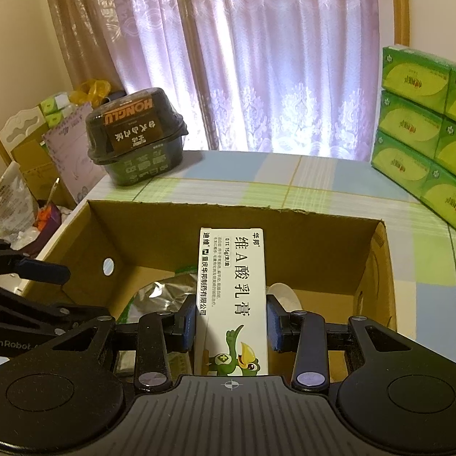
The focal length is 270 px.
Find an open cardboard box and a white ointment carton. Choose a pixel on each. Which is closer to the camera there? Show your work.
Open cardboard box: at (232, 212), depth ≈ 28.6 cm
White ointment carton: at (232, 296), depth ≈ 12.2 cm
Compare the depths: 12.2 < 28.6
Answer: white ointment carton
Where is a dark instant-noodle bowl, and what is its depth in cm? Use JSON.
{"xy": [136, 134], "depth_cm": 52.6}
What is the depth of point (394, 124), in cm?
42.4
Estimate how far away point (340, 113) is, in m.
1.269
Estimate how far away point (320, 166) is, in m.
0.564
